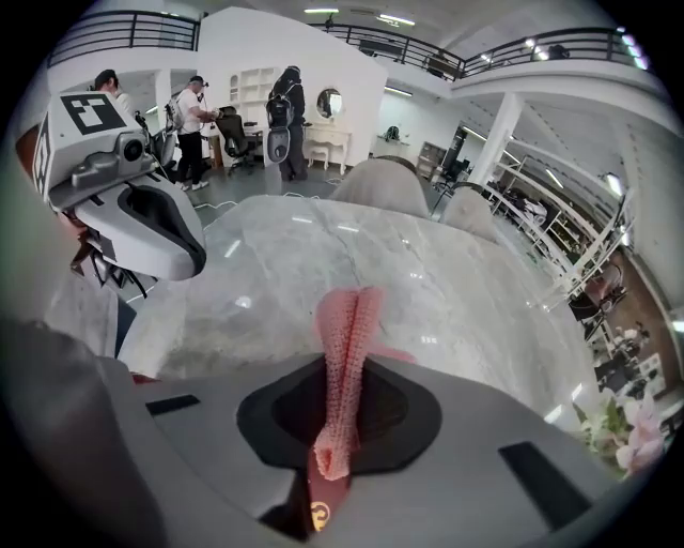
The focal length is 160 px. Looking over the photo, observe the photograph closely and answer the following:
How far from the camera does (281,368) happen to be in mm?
78

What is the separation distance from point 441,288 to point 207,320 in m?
0.32

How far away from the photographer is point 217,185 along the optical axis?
6.238 ft

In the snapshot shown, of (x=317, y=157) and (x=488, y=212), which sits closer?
(x=488, y=212)

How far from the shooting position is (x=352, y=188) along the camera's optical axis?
549mm

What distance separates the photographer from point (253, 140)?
208.6cm

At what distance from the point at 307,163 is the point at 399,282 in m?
3.49

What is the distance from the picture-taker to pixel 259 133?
7.115 feet

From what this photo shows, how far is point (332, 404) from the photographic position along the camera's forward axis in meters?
0.07

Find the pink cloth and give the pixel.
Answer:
[348, 321]

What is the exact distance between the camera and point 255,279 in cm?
18.9

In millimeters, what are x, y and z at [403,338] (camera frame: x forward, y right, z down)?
(170, 66, 75)

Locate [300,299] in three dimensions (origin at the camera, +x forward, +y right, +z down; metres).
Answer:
(0.183, -0.052, 0.031)

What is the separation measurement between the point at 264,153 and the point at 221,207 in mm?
1739

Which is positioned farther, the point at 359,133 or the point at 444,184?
the point at 444,184

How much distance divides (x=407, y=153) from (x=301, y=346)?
5.56 metres

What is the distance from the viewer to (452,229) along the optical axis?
38.1 centimetres

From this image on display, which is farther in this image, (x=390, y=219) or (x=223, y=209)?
(x=223, y=209)
